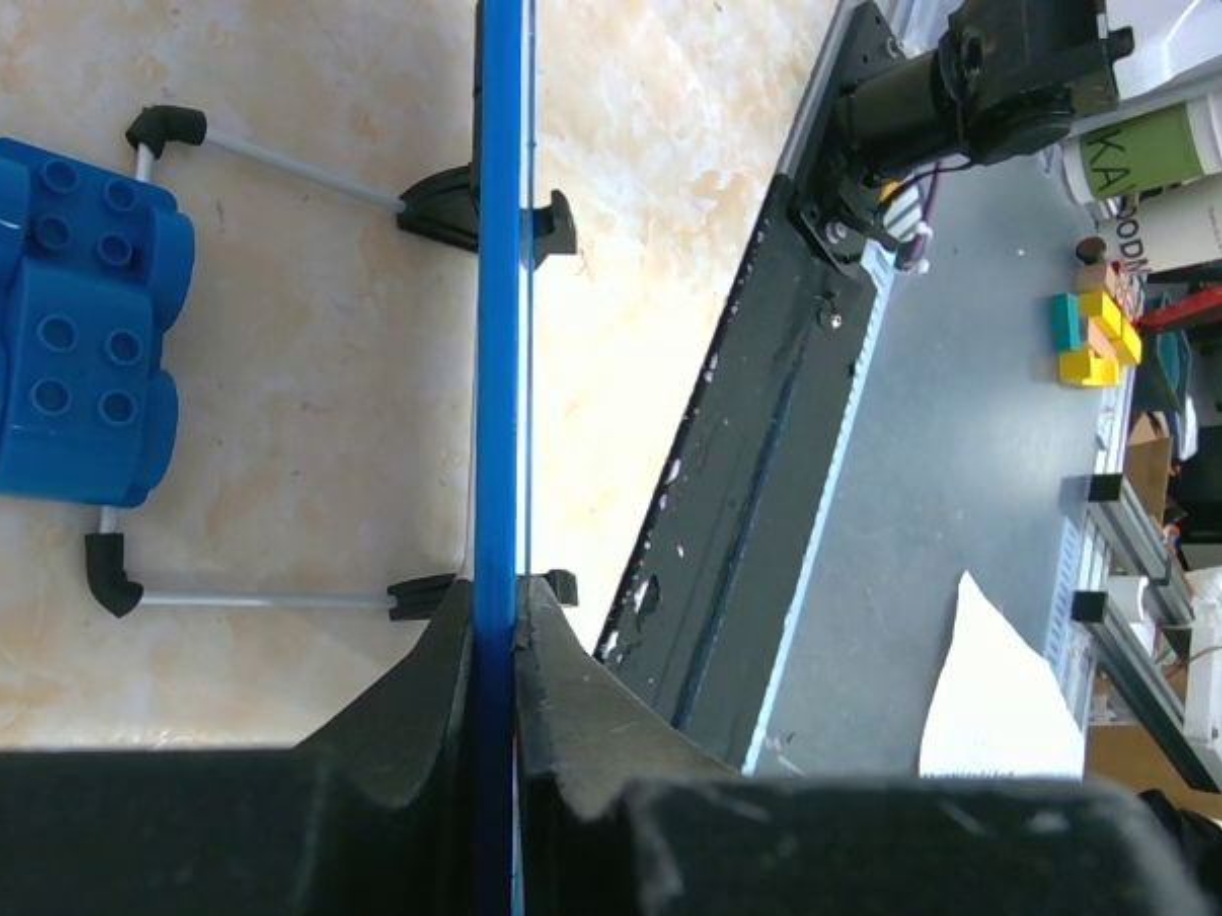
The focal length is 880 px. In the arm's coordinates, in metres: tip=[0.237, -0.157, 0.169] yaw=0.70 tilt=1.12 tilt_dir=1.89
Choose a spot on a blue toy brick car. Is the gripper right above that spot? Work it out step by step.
Blue toy brick car: at (61, 325)
Where the gripper would land: (194, 595)
Error right in the image ~ -0.049 m
Error up in the image ~ 0.069 m
Image right, in the arm's axes = (cos(yaw), sin(yaw)) = (cos(0.70), sin(0.70)) = (0.765, 0.644)
Image up, in the arm's axes = (-sin(yaw), cos(yaw)) = (-0.644, 0.765)
Move = error right * image right + error up * image up = -0.049 * (0.765, 0.644) + 0.069 * (-0.644, 0.765) = (-0.082, 0.021) m
Goal = tip + move = (0.237, -0.157) + (-0.082, 0.021) = (0.155, -0.136) m
Distance to move = sqrt((-0.082)**2 + 0.021**2) = 0.085 m
Lined up (within 0.02 m)? 0.085 >= 0.02, so no
